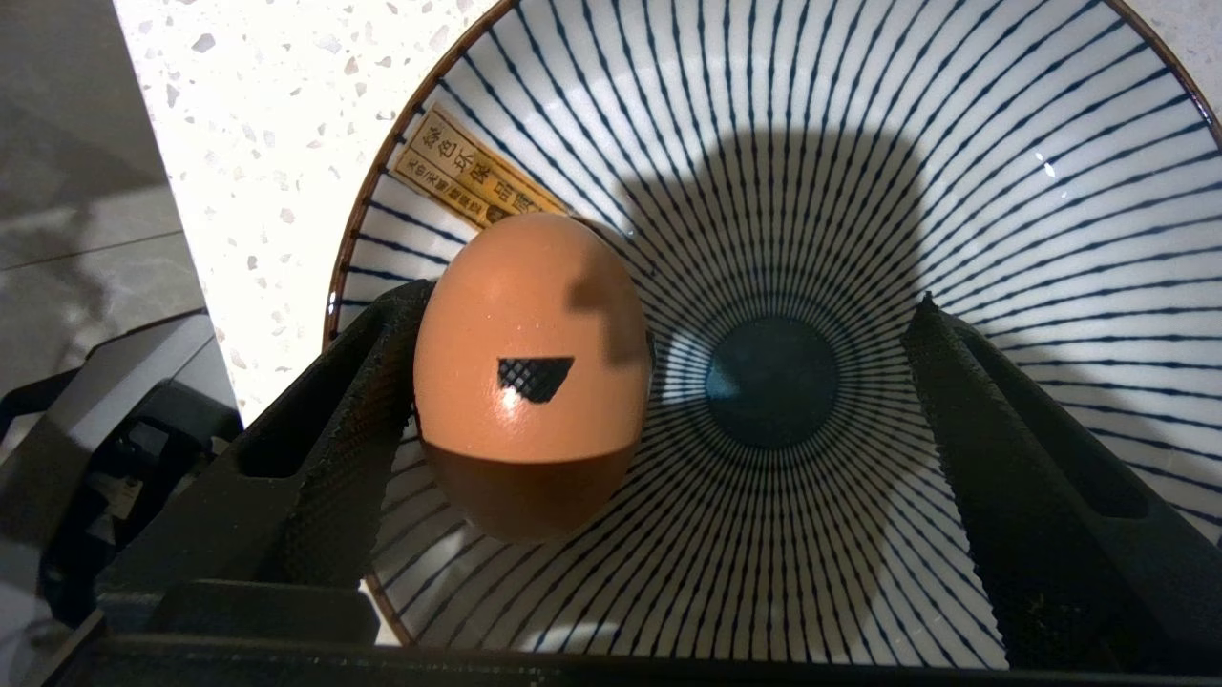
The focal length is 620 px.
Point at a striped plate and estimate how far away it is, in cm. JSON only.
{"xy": [829, 158], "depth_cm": 13.0}
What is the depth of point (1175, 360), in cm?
12.4
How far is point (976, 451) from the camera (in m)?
0.10
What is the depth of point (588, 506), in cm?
10.1
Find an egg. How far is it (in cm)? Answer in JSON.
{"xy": [532, 370], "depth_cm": 9.2}
